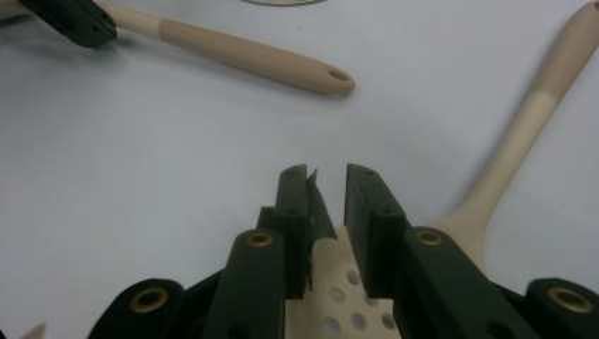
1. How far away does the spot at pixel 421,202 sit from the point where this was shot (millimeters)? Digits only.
169
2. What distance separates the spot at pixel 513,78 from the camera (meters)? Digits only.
0.208
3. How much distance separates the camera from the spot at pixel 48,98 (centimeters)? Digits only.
18.7
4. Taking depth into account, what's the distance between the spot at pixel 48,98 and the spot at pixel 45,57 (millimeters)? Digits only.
34
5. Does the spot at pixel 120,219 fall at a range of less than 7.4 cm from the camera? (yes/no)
No
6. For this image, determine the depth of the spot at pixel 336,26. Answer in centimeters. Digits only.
22.1
